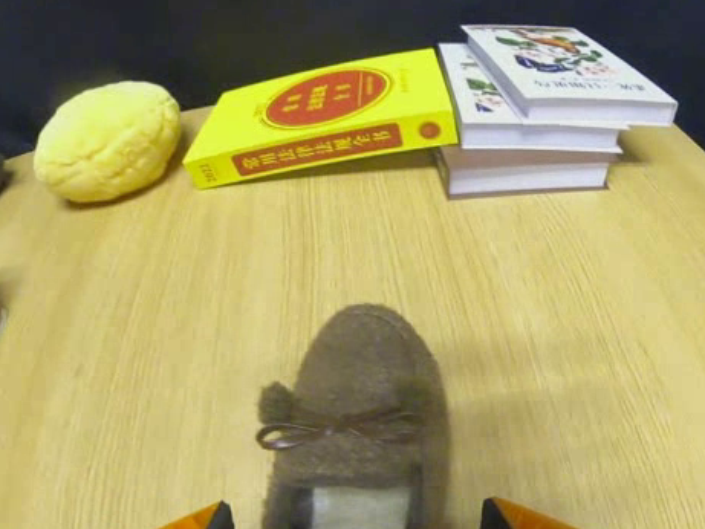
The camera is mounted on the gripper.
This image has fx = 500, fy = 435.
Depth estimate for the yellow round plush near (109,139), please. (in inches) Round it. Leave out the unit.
18

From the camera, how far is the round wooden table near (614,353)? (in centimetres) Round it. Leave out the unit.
29

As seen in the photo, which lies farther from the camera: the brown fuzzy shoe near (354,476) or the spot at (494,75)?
spot at (494,75)

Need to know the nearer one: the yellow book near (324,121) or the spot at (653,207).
spot at (653,207)

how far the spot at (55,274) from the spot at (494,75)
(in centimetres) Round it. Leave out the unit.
49

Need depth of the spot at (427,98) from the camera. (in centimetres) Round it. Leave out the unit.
43

